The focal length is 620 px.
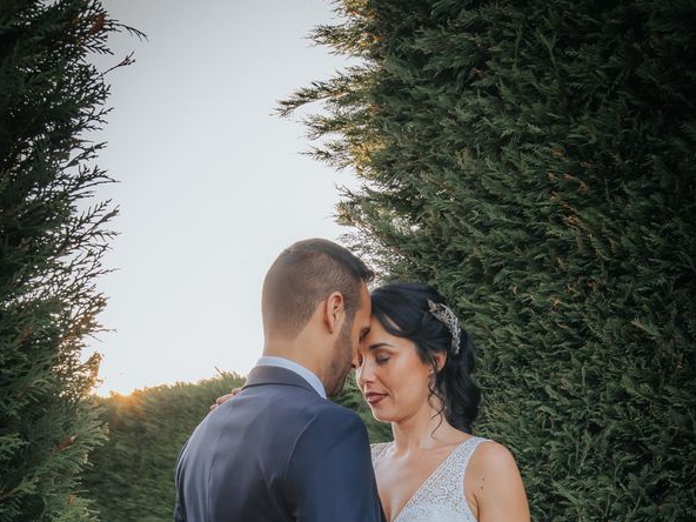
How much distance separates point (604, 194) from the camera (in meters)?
3.68

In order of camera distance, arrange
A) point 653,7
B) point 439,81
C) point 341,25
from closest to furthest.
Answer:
1. point 653,7
2. point 439,81
3. point 341,25

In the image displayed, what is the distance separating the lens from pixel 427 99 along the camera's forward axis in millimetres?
4989

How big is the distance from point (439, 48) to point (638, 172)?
1.80 metres

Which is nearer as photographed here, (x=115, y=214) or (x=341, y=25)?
(x=115, y=214)

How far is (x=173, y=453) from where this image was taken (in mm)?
8594

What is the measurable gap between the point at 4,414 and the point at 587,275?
3.49 m

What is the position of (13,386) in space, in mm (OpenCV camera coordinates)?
(-1879, 703, 3503)

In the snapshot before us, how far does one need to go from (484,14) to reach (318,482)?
3.59 metres

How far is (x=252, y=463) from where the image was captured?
1.82 meters

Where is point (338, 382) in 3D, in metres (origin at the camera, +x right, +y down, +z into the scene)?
(-0.03, 0.42, 2.16)

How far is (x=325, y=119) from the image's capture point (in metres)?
8.25

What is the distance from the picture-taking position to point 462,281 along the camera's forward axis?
4598 mm

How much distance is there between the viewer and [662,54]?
339 cm

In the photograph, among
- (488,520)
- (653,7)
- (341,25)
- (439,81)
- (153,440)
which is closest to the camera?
(488,520)

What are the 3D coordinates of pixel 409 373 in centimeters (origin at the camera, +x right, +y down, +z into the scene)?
(34, 62, 348)

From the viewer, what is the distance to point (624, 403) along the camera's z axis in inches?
141

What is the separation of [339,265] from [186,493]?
93 cm

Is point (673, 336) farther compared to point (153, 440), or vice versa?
point (153, 440)

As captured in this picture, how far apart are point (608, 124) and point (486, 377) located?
186cm

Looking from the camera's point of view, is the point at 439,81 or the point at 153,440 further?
the point at 153,440

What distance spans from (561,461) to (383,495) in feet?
3.87

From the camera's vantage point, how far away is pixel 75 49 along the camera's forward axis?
3.92 metres
